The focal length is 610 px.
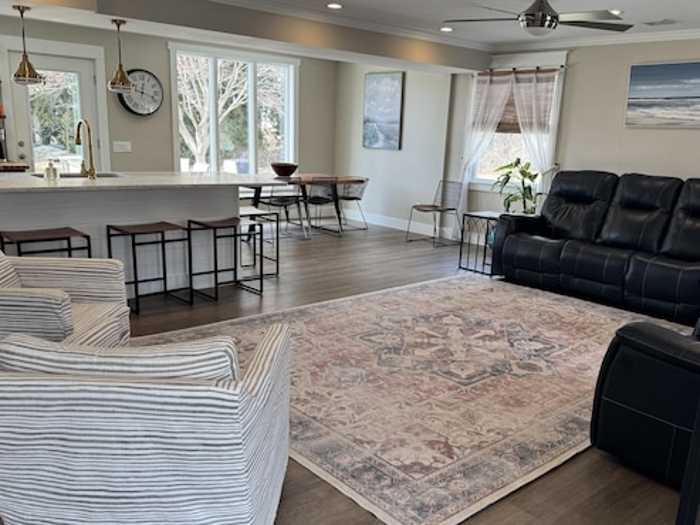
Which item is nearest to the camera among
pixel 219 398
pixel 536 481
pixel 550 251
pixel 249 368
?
pixel 219 398

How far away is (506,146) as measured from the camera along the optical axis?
7646 mm

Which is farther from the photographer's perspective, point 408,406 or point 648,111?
point 648,111

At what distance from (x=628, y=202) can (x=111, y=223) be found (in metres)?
4.66

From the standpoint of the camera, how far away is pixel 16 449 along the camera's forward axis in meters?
1.77

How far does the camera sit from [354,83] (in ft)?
30.6

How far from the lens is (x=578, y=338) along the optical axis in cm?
441

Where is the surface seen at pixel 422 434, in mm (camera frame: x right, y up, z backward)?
(351, -836, -2914)

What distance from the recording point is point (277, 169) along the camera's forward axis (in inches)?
285

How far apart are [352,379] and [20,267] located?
1917 millimetres

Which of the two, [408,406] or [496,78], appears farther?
[496,78]

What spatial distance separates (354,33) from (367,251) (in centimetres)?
243

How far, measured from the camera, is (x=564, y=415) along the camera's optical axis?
3.18 metres

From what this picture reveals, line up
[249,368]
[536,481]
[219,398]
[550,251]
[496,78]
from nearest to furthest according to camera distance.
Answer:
[219,398] → [249,368] → [536,481] → [550,251] → [496,78]

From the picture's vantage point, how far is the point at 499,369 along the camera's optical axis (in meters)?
3.78

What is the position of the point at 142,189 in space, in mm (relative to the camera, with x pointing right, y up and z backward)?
(-1644, 578, -4960)

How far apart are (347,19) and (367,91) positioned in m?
2.96

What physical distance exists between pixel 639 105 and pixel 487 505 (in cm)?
533

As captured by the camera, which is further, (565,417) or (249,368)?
(565,417)

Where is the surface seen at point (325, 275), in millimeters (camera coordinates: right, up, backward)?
(-236, -136, -6079)

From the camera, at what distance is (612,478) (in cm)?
261

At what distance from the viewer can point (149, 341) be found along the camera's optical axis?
13.5ft

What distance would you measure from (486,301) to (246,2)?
3369 mm
